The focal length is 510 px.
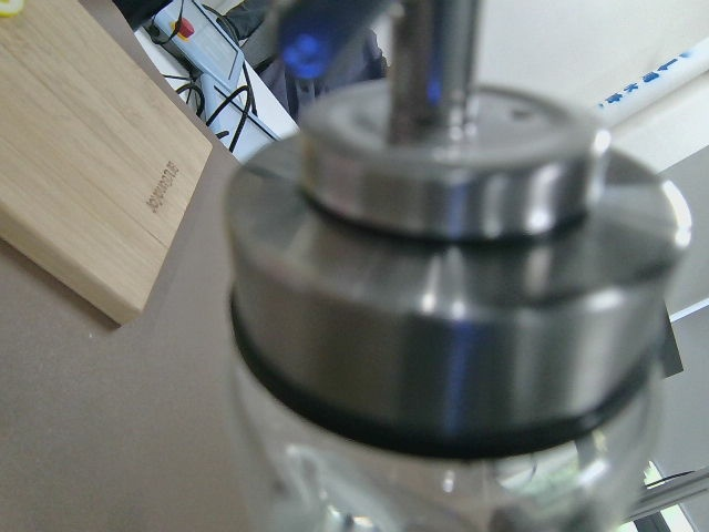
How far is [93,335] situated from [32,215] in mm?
68

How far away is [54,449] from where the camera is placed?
0.22 meters

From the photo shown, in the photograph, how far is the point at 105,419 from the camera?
25.3 cm

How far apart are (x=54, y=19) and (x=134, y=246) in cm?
18.9

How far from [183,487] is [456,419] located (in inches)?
5.85

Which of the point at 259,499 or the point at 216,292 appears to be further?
the point at 216,292

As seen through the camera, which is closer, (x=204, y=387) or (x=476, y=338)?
(x=476, y=338)

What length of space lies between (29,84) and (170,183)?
0.351 ft

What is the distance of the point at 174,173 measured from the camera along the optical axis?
39.5 centimetres

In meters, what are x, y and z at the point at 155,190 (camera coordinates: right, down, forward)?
(-0.141, -0.052, 0.361)

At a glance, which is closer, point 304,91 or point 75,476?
point 75,476

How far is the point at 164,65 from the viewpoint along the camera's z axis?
2.520ft

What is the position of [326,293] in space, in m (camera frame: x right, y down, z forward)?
(-0.015, 0.014, 0.257)

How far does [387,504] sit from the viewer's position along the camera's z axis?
0.699ft

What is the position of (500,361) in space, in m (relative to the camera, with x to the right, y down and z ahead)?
(0.073, 0.050, 0.261)

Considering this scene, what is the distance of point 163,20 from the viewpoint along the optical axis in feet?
2.55

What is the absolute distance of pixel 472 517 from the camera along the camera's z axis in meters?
0.22

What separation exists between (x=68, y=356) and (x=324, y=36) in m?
0.20

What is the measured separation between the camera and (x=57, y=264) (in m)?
0.27

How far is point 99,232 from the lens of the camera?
11.52 inches

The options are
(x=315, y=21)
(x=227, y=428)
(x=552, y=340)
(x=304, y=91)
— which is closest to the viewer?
(x=315, y=21)

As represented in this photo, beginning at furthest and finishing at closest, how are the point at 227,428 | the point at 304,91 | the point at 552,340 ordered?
the point at 304,91, the point at 227,428, the point at 552,340

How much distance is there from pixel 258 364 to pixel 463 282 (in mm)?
120
